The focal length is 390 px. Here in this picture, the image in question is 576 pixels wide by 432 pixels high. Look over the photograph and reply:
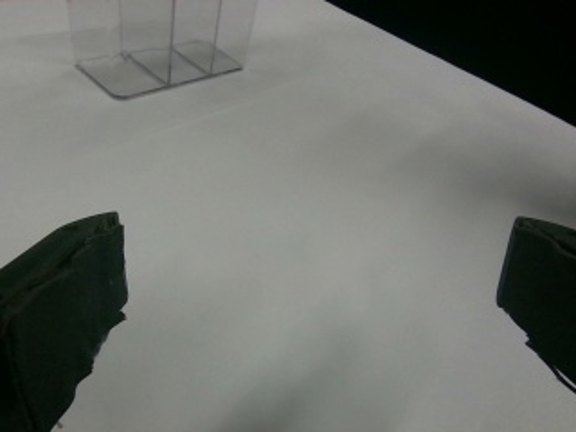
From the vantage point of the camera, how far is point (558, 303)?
2.96 inches

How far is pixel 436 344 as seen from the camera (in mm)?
193

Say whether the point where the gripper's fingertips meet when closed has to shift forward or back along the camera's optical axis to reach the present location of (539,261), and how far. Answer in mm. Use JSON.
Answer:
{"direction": "back", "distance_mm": 34}

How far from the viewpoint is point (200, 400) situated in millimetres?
147

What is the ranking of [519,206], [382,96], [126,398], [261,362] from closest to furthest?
[126,398], [261,362], [519,206], [382,96]

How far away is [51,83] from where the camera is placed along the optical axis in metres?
0.260

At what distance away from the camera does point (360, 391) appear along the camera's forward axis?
0.166 m

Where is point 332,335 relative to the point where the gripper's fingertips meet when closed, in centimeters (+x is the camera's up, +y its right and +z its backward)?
(-4.8, 1.4, -6.7)

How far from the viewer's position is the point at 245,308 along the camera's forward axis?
17.9 cm

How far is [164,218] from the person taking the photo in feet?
0.669

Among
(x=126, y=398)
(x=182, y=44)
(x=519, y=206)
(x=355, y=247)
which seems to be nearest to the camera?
(x=126, y=398)

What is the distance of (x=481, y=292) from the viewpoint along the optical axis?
22.7 cm

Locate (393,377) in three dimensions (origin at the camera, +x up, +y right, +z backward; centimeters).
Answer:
(-7.2, 4.7, -17.5)

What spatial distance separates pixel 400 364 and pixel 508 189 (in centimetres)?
20.4

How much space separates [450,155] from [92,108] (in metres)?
0.277

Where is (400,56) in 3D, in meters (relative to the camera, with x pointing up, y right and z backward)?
(0.190, 0.134, -0.469)

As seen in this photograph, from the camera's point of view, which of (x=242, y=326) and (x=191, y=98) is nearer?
(x=242, y=326)

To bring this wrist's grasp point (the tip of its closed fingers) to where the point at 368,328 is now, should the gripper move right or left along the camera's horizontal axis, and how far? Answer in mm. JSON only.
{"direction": "right", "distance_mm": 33}

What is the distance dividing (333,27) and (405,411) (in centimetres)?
44.6

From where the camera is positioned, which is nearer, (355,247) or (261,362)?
(261,362)

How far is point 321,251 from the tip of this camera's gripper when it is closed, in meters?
0.104

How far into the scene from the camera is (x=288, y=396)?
0.513 ft

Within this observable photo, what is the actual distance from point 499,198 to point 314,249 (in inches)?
6.82

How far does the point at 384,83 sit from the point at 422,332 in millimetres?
283

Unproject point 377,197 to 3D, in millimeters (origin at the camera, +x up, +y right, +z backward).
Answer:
(13, 59, -265)

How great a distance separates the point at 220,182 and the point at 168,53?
0.112 meters

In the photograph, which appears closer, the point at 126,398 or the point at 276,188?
the point at 126,398
